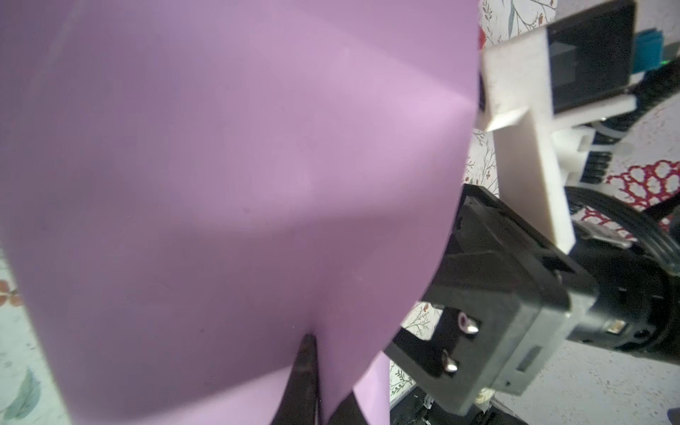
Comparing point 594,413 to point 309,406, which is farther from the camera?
point 594,413

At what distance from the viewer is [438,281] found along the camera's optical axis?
89 millimetres

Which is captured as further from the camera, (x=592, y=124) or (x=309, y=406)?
(x=592, y=124)

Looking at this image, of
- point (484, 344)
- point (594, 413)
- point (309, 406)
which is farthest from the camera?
point (594, 413)

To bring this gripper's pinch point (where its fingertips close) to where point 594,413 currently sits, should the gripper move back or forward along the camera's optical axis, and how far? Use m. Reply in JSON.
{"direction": "forward", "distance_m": 0.379}

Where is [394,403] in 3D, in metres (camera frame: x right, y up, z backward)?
(0.105, -0.256, -0.334)

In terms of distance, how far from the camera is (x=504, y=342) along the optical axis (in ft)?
0.26

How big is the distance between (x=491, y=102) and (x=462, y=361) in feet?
0.32

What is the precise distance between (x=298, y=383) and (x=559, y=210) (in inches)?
4.56

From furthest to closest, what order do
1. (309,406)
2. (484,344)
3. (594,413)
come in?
(594,413) > (484,344) > (309,406)

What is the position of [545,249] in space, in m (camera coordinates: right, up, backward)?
(0.091, -0.015, -0.095)

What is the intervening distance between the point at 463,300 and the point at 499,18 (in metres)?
0.38

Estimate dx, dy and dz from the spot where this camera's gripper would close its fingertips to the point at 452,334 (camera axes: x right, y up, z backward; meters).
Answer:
(0.054, 0.004, -0.002)

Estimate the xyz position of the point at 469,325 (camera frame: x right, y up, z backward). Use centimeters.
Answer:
(5.5, -3.9, -8.6)

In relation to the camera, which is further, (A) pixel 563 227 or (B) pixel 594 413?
(B) pixel 594 413

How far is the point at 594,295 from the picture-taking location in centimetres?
8.1

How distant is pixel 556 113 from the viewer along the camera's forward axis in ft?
0.30

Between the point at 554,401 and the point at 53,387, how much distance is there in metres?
0.82

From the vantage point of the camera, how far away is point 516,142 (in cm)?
10.2

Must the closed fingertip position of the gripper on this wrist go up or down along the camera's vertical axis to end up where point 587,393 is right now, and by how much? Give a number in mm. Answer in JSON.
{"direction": "down", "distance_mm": 291}

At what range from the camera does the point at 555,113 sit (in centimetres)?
9.0

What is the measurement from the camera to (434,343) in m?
0.11

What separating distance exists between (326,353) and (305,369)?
0.042ft

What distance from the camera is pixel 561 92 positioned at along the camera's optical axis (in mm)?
88

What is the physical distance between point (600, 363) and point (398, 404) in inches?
17.49

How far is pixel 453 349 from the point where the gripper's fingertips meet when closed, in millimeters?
54

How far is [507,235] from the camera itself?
100 mm
